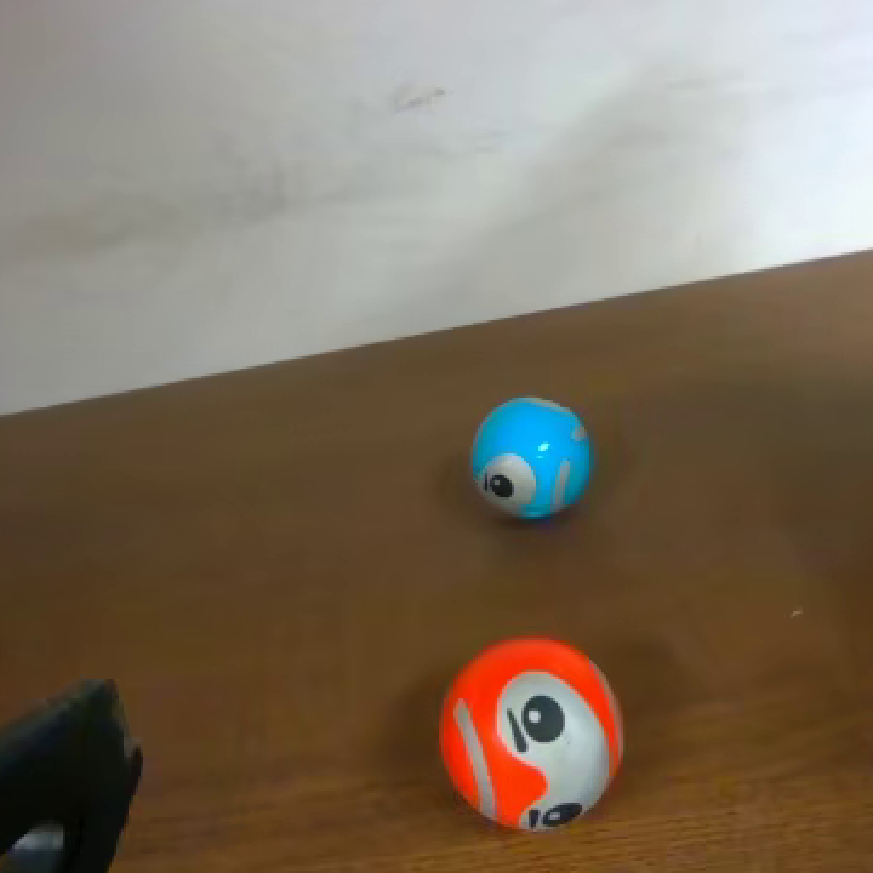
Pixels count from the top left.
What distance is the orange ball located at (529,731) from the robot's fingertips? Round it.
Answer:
5 inches.
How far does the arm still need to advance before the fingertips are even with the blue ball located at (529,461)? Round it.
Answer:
10 inches.
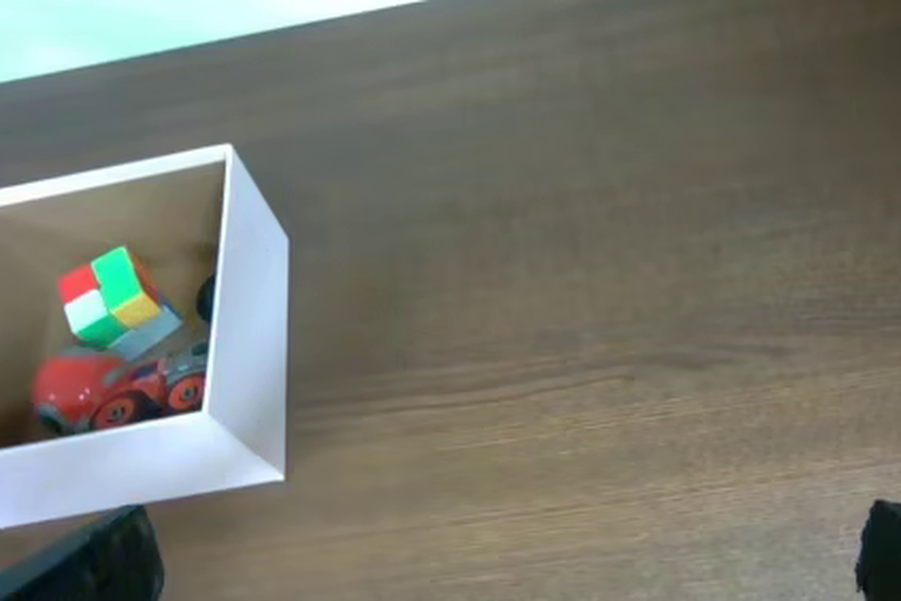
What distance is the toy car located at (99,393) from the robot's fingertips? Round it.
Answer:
16 inches.
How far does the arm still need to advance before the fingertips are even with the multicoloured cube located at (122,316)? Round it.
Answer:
13 inches.
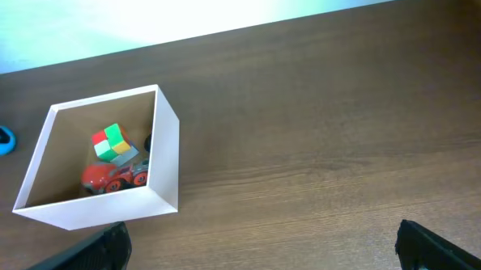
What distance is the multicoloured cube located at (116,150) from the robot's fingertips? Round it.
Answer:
17 inches.
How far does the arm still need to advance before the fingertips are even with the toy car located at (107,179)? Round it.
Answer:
11 inches.
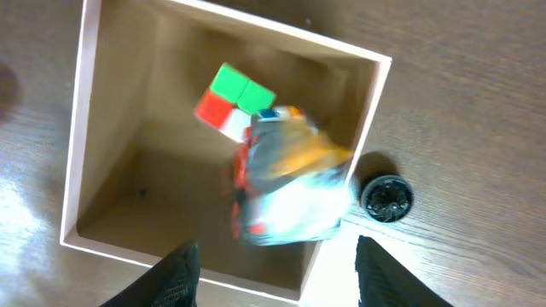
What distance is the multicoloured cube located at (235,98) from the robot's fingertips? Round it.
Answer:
6 inches.
